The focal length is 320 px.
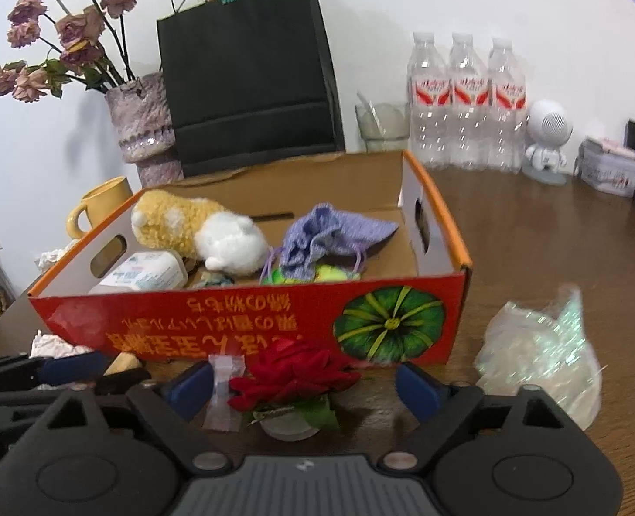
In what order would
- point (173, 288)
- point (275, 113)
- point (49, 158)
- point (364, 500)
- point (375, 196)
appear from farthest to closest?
point (49, 158) → point (275, 113) → point (375, 196) → point (173, 288) → point (364, 500)

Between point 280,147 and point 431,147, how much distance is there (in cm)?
23.4

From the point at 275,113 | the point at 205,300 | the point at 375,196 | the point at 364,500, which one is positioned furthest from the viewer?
the point at 275,113

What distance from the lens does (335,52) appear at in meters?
0.455

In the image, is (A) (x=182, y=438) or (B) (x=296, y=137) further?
(B) (x=296, y=137)

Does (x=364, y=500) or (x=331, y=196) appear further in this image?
(x=331, y=196)

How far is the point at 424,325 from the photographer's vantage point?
15.9 centimetres

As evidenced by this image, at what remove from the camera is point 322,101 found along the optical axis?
0.398 meters

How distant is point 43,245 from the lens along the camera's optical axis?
34.24 inches

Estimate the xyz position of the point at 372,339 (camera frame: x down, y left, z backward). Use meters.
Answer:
(0.043, -0.030, -0.169)

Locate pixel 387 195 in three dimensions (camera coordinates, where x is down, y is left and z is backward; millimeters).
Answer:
(-71, -79, -356)

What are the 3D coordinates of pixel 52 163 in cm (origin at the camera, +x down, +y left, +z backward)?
(-29.6, 74.9, -67.2)

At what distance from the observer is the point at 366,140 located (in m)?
0.477

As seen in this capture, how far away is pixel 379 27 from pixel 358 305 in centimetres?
48.0

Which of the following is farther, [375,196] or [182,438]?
[375,196]

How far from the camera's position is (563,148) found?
1.440 ft

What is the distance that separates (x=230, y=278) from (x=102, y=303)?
0.365 ft

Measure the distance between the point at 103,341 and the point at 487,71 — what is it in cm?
57.5

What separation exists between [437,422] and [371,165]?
308 millimetres

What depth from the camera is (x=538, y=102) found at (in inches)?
15.08

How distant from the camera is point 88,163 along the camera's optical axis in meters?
0.658

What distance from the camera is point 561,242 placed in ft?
0.898

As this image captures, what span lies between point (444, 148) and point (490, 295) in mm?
325
